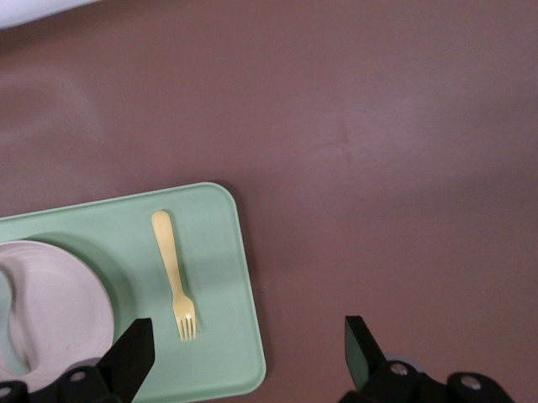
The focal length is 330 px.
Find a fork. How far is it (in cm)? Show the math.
Location: (181, 304)
Opposite edges: (159, 210), (191, 339)
Apparent span = sqrt((191 - 159)^2 + (339 - 210)^2) = 133 px
Real span: about 16.4 cm
Distance from the camera = focal length * real span / apparent span = 330 * 16.4 / 133 = 40.7 cm
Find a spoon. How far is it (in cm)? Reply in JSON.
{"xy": [15, 364], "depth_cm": 38.4}
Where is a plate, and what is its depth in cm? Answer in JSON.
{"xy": [62, 318], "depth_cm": 38.9}
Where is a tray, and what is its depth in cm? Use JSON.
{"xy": [109, 232], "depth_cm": 38.4}
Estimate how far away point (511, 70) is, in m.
0.361
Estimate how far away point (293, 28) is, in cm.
35.9
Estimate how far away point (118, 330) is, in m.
0.397
